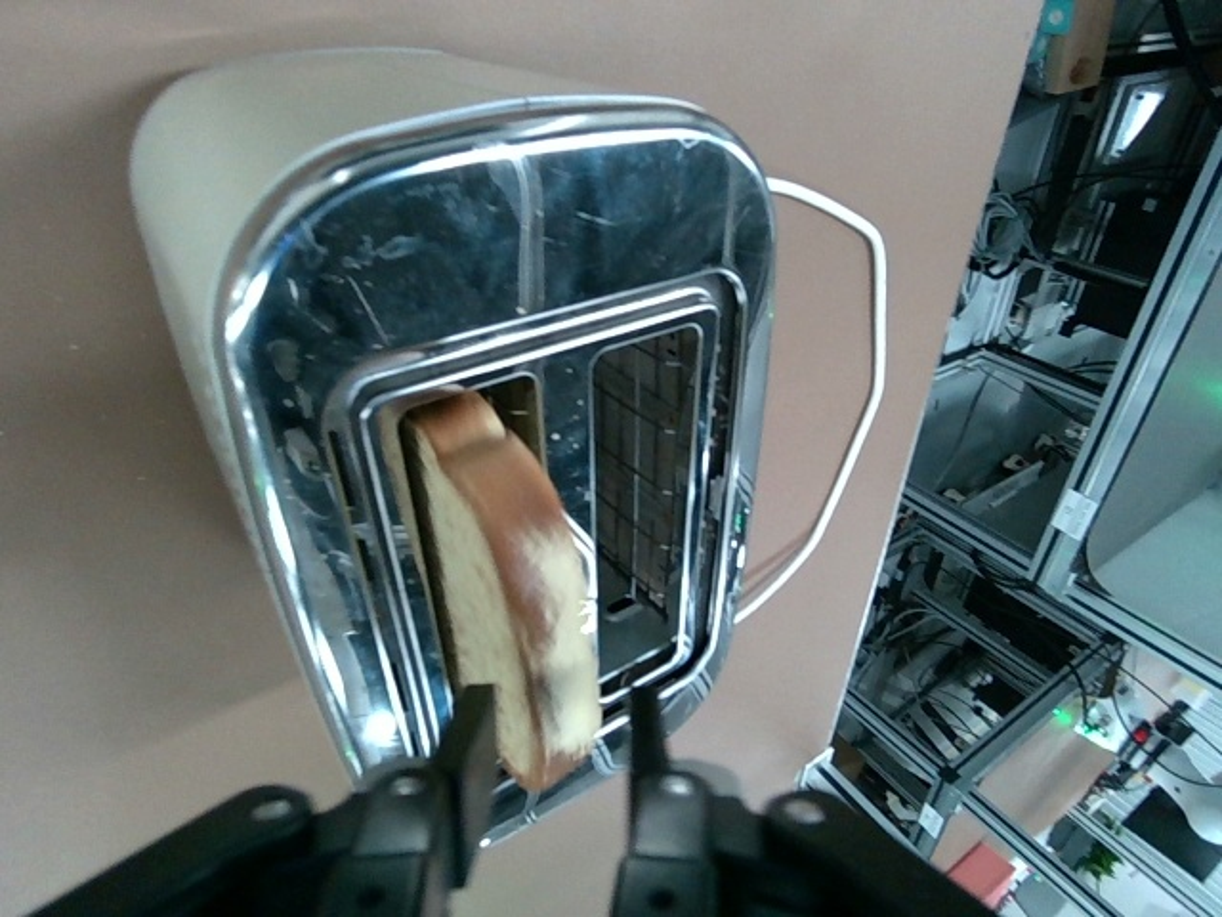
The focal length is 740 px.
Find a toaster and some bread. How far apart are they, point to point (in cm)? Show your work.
Toaster: pixel (384, 230), depth ~ 14.4 cm
Bread: pixel (503, 564), depth ~ 15.6 cm
Gap across the image ~ 7.0 cm
Depth gap = 15.6 - 14.4 = 1.2 cm
Straight-line distance = sqrt(gap across the image**2 + depth gap**2) = sqrt(7.0**2 + 1.2**2) = 7.1 cm
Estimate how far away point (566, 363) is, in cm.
18.4
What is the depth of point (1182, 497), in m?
1.432
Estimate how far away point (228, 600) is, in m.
0.361
